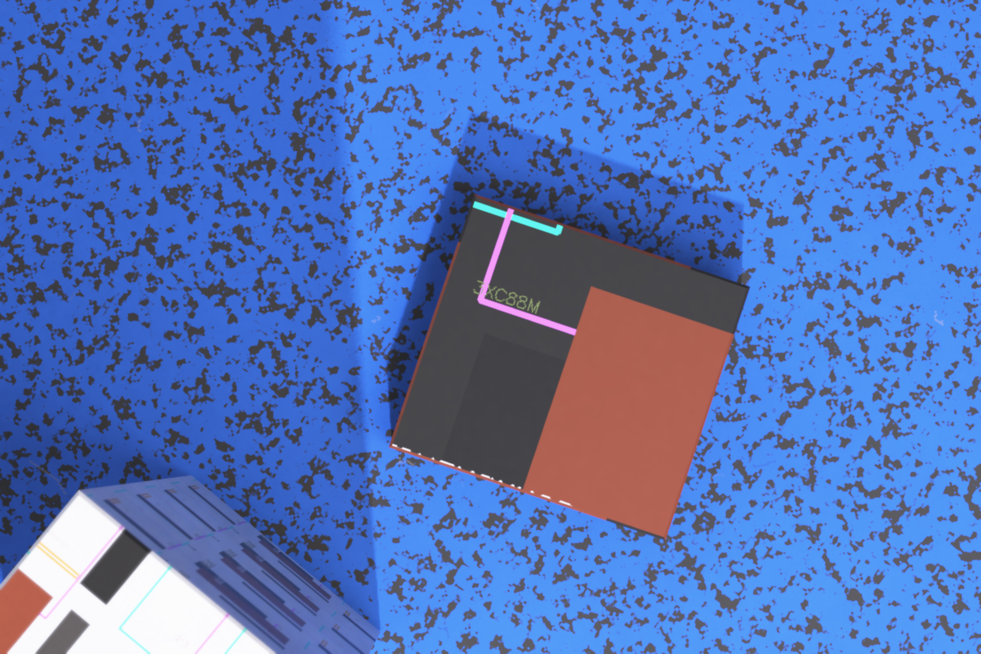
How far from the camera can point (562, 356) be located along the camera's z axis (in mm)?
756

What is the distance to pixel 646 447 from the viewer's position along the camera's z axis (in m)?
0.76

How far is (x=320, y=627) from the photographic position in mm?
673

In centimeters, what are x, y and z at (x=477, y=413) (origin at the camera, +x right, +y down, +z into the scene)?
(-0.3, 2.4, 75.6)

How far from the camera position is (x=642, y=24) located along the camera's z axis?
78.8 cm

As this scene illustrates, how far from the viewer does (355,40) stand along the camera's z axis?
0.79 m

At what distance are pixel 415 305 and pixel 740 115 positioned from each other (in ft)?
0.35

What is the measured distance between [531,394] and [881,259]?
11.1 centimetres

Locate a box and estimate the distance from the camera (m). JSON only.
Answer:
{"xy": [569, 367], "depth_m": 0.756}

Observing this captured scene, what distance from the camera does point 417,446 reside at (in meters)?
0.76

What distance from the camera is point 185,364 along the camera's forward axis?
78.4cm

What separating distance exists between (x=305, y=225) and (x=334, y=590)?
0.10 metres

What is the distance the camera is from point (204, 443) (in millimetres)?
783

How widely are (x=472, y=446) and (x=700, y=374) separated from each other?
0.07 meters

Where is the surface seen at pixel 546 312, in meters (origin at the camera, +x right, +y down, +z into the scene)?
(0.015, -0.004, 0.757)
